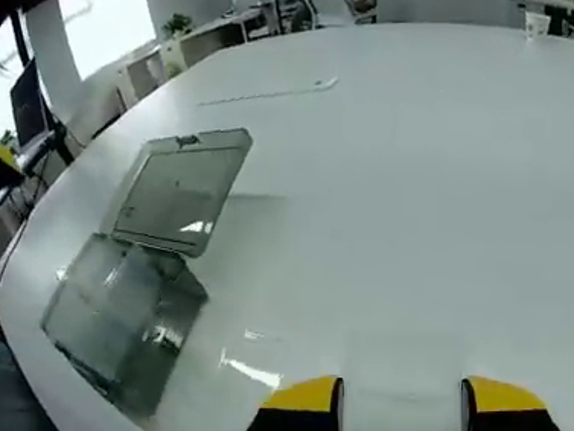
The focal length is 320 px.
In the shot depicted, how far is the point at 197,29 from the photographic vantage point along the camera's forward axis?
3.59 metres

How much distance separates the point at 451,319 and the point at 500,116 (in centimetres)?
29.1

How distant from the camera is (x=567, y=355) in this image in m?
0.12

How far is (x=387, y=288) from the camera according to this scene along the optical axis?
202mm

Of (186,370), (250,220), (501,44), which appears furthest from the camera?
(501,44)

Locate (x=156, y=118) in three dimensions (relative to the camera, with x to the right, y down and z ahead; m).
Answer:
(-0.335, -0.232, 0.716)

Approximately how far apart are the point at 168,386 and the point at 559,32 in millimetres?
3309

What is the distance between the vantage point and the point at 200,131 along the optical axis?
0.53 metres

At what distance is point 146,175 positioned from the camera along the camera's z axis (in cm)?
32.3

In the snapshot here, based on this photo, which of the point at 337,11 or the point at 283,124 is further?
the point at 337,11

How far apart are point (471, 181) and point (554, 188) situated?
0.08 m

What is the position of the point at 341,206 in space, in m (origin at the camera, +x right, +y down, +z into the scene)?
(0.048, -0.008, 0.276)

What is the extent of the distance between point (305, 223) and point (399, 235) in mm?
82

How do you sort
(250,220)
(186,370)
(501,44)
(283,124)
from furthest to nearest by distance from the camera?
(501,44), (283,124), (250,220), (186,370)

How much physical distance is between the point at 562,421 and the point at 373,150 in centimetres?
30.0

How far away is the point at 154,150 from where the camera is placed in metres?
0.34

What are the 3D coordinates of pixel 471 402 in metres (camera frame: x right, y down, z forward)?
(0.052, 0.058, 0.073)

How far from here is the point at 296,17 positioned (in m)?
4.07

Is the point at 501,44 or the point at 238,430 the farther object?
the point at 501,44

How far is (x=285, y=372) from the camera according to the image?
0.600ft

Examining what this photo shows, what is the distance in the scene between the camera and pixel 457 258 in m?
0.20

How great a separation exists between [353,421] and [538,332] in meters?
0.12

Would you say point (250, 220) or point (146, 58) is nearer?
point (250, 220)
